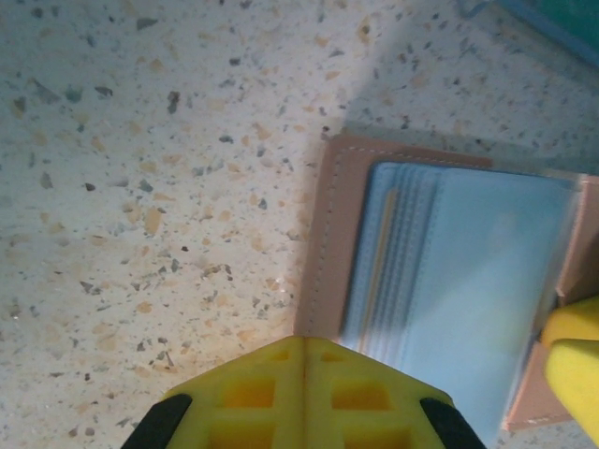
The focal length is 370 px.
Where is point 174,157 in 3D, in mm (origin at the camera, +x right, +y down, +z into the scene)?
(-26, -14, 75)

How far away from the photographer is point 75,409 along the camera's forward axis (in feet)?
0.26

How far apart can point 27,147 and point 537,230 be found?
0.12 metres

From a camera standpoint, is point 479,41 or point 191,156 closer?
point 191,156

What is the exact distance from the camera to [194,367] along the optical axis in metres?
0.09

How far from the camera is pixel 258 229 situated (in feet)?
0.29

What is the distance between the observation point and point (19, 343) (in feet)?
0.23

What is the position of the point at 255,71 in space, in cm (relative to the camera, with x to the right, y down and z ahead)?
(-0.9, -3.2, 7.7)

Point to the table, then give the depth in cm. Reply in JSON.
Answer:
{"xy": [140, 188], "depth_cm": 7.4}

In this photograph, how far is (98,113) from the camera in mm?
67

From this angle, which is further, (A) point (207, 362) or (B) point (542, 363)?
(B) point (542, 363)

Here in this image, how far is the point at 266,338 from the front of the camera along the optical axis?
3.79 inches

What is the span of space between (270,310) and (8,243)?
0.188 feet

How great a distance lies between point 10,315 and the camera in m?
0.07

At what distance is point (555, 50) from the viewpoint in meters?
0.11

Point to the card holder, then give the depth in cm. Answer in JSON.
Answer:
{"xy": [328, 234], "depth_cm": 9.5}

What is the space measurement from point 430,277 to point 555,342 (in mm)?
55

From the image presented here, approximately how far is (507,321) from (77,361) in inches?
4.56
